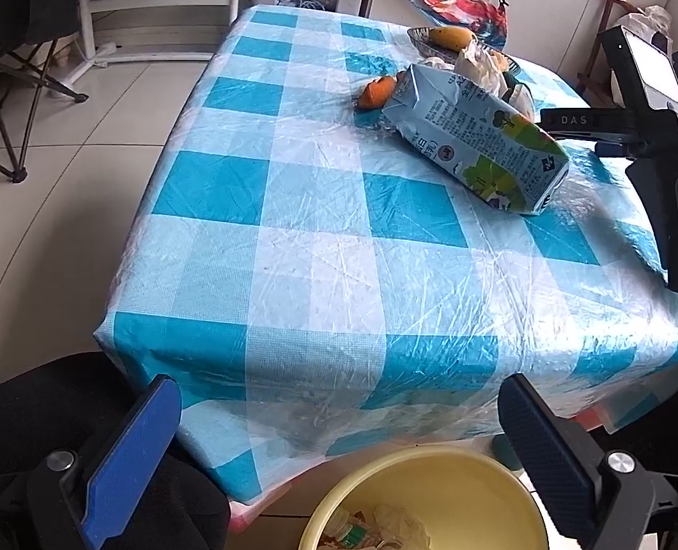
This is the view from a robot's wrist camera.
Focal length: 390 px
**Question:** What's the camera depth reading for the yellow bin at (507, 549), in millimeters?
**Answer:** 296 millimeters

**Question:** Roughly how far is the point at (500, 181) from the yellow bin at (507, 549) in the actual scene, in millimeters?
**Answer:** 347 millimeters

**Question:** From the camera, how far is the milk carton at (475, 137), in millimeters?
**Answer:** 230 millimeters

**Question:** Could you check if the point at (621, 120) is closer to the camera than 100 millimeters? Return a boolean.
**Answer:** false

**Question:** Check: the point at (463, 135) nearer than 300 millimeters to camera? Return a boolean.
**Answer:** true

